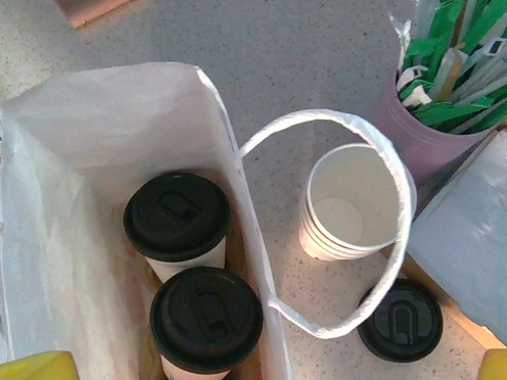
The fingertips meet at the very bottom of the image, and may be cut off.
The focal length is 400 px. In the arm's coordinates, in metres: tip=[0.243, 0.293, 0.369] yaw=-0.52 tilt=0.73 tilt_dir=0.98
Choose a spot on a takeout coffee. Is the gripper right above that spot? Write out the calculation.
Takeout coffee: pixel (205, 326)
Spot straight below the gripper: (256, 346)
Offset right in the image ~ -0.038 m
Offset up in the image ~ 0.014 m
Image right, in the arm's axes = (cos(yaw), sin(yaw)) = (cos(-0.52), sin(-0.52)) = (0.868, -0.497)
Image up, in the arm's axes = (-sin(yaw), cos(yaw)) = (0.497, 0.868)
Move = offset right * image right + offset up * image up = -0.038 * (0.868, -0.497) + 0.014 * (0.497, 0.868) = (-0.026, 0.031) m
Target = tip + move = (0.243, 0.293) + (-0.026, 0.031) = (0.217, 0.324) m
Distance to move = sqrt((-0.026)**2 + 0.031**2) = 0.040 m
Lined up (within 0.02 m)? 0.040 >= 0.02, so no
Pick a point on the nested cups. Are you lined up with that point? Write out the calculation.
Nested cups: pixel (352, 203)
Spot straight below the gripper: (256, 346)
Offset right in the image ~ 0.100 m
Offset up in the image ~ 0.139 m
Image right, in the arm's axes = (cos(yaw), sin(yaw)) = (cos(-0.52), sin(-0.52)) = (0.868, -0.497)
Image up, in the arm's axes = (-sin(yaw), cos(yaw)) = (0.497, 0.868)
Move = offset right * image right + offset up * image up = 0.100 * (0.868, -0.497) + 0.139 * (0.497, 0.868) = (0.156, 0.071) m
Target = tip + move = (0.243, 0.293) + (0.156, 0.071) = (0.399, 0.364) m
Distance to move = sqrt(0.156**2 + 0.071**2) = 0.171 m
Lined up (within 0.02 m)? 0.171 >= 0.02, so no
